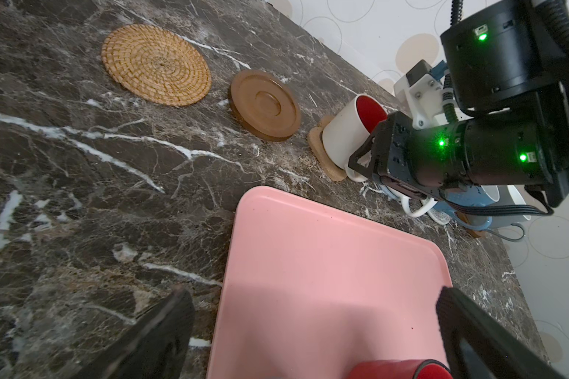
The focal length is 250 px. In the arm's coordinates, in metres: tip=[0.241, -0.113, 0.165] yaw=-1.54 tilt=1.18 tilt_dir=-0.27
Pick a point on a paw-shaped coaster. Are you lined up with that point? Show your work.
Paw-shaped coaster: pixel (318, 144)
Where the gripper would land if lowered vertically: (195, 331)
Gap right in the picture ≈ 0.119 m
Gap up in the picture ≈ 0.232 m
Picture right, in the arm's axes = (cos(yaw), sin(yaw)) = (cos(-1.54), sin(-1.54)) = (0.031, -1.000)
Picture up, in the arm's axes = (-sin(yaw), cos(yaw)) = (1.000, 0.031)
Move = gap right * picture right + gap up * picture up = 0.119 * (0.031, -1.000) + 0.232 * (1.000, 0.031) = (0.236, -0.112) m
New position = tip + move = (0.241, -0.113) + (0.236, -0.112) = (0.477, -0.225) m
Length of the move = sqrt(0.236^2 + (-0.112)^2) = 0.261 m
Lined up (within 0.02 m)? 0.261 >= 0.02, so no
